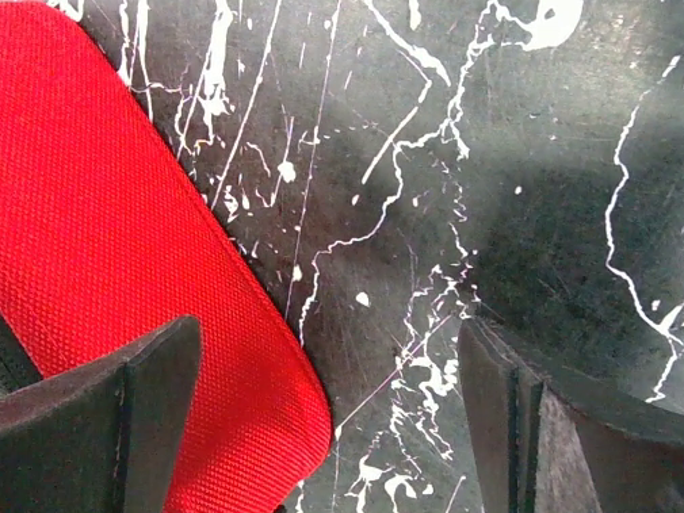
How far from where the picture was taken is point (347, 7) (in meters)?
0.146

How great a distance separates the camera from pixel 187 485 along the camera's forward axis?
146mm

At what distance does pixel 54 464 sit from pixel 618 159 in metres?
0.126

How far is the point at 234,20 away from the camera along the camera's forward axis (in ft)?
0.547

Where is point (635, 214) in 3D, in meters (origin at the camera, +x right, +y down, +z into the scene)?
(0.070, -0.010, 0.124)

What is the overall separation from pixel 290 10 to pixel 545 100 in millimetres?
78

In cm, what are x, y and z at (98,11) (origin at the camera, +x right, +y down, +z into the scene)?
(-8.9, -9.0, 19.7)

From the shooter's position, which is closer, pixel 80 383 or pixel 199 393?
pixel 80 383

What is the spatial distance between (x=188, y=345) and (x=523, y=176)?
0.096m

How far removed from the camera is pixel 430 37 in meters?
0.137

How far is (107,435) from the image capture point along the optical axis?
9.0 centimetres

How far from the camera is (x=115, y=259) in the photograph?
0.163m

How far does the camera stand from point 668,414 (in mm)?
77

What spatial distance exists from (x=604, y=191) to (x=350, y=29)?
80 millimetres

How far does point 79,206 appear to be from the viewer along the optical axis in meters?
0.163

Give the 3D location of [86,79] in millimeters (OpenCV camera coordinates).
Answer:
(-90, -62, 190)

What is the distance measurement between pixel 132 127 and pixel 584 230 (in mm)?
153

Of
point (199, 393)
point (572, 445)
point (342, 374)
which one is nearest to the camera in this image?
point (572, 445)

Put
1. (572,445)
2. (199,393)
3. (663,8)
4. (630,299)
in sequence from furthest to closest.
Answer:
(199,393) → (630,299) → (663,8) → (572,445)

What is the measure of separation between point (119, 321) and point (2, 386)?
0.111 ft

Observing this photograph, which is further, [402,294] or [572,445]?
[402,294]

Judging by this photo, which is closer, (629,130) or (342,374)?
(629,130)

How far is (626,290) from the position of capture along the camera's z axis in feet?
0.430
